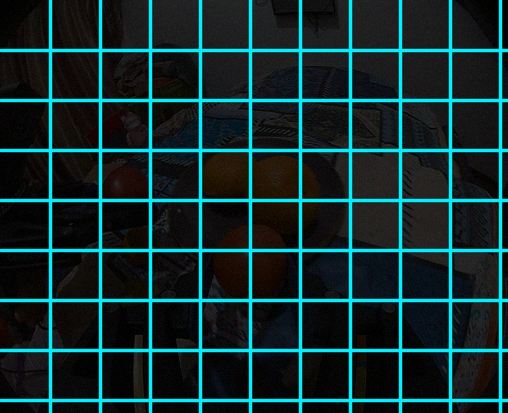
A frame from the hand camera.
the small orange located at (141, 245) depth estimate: 16.4 cm
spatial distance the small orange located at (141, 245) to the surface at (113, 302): 10.9 cm
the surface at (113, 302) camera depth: 6.4 cm
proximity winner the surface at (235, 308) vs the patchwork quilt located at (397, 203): the surface at (235, 308)
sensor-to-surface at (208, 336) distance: 12.7 cm
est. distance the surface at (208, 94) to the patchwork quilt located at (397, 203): 175.1 cm
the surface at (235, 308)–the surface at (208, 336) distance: 3.2 cm
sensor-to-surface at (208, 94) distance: 149.5 cm
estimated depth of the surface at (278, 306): 14.1 cm
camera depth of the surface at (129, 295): 12.2 cm
